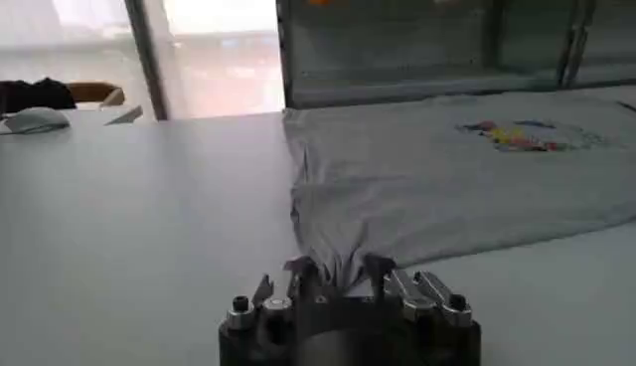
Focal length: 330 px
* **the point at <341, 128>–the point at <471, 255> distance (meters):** 0.33
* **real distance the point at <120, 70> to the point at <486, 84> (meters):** 1.72
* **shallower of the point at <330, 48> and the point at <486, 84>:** point at <486, 84>
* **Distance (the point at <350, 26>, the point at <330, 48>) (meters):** 0.12
